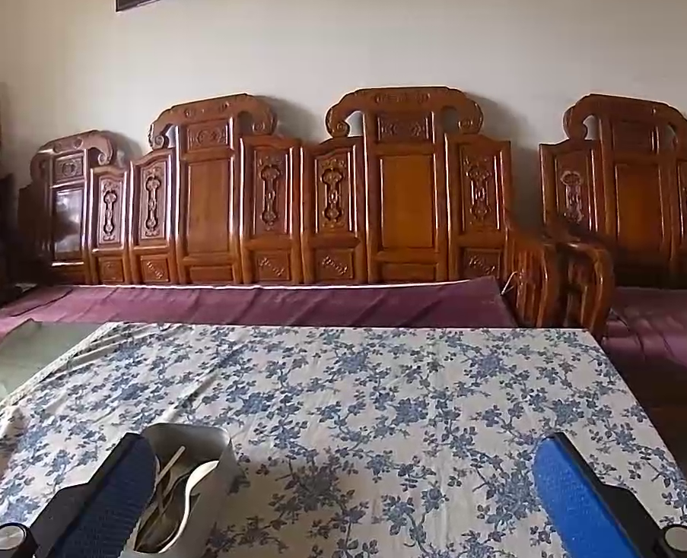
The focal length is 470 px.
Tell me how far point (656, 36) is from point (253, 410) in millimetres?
1784

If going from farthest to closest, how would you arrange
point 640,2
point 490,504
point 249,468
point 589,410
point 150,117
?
point 150,117
point 640,2
point 589,410
point 249,468
point 490,504

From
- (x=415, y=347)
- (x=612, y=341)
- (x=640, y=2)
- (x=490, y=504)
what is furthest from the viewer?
(x=640, y=2)

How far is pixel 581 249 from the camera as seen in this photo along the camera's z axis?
0.992m

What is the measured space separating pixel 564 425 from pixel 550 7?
1443 millimetres

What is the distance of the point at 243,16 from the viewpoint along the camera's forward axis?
1.521m

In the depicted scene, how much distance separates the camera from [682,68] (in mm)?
1266

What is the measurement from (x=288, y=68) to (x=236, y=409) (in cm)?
129.9

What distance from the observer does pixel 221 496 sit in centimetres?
47.4

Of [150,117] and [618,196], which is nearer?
[618,196]

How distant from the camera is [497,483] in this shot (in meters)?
0.484

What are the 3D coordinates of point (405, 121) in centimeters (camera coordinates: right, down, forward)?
(20.6, -52.7, 149.3)

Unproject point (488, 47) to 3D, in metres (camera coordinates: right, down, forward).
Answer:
(0.490, -0.800, 1.416)

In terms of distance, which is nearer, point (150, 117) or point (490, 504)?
point (490, 504)

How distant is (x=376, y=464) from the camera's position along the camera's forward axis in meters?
0.539

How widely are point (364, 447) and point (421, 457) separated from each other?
0.075 meters

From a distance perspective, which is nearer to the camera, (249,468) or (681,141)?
(249,468)

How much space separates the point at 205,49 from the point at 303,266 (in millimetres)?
922

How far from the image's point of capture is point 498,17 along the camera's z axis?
137.7cm

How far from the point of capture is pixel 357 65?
1.516 m

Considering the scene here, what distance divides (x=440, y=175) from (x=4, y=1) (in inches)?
92.63

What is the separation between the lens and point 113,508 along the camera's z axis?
8.7 cm

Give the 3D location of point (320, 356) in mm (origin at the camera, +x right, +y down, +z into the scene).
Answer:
(-41, 138, 824)
